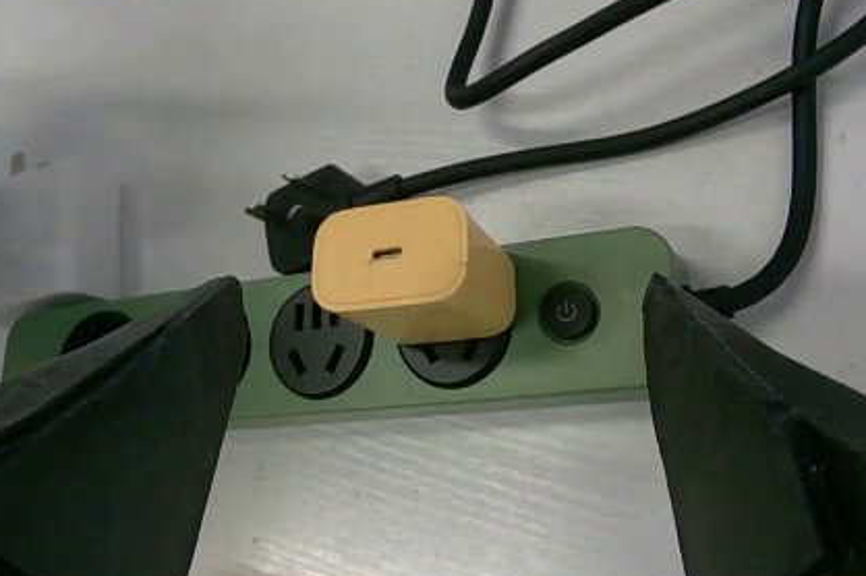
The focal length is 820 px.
- Which way should the wrist shift in the image, left or right, to go from hovering above the yellow charger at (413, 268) to hovering above the small round button at (568, 309)?
- right
- Approaching the yellow charger to sweep it over to the small round button at (568, 309): come at it from the left or right, in camera terms?
- left
